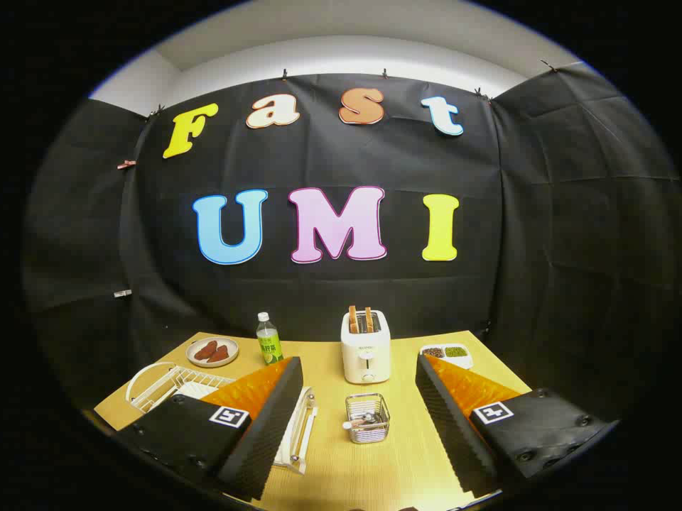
How far does pixel <285, 335> lie from the point of view of this shot, in centimeters? Use a full sentence. Relative to the camera, pixel <285, 335> sits at a depth of 83.1 centimetres.
dist pixel <355, 351> to pixel <374, 276>, in centimeters? Use a full sentence. The 3D distance between pixel <355, 351> and pixel <374, 276> comes to 40.7 centimetres.
Find the real distance, not the image one, between pixel <214, 257> and pixel <285, 335>. I need it in centimeters. Use a full sentence. A straight line from pixel <214, 257> to pixel <285, 335> would be 43.3 centimetres long.
Please tell me the depth of pixel <309, 108> as seen from the camera. I need it in centimeters. Use a full sentence. Pixel <309, 108> has a depth from the camera of 80.9 centimetres.
For this image, determine the depth of pixel <374, 276>. I need it in centimeters. Use a full sentence. Pixel <374, 276> lies at roughly 85.0 centimetres from the camera.
